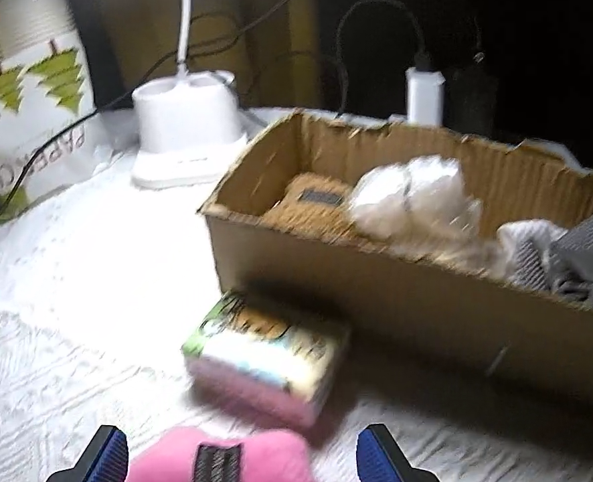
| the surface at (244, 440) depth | 133mm |
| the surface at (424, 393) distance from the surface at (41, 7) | 385mm |
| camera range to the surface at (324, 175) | 285mm |
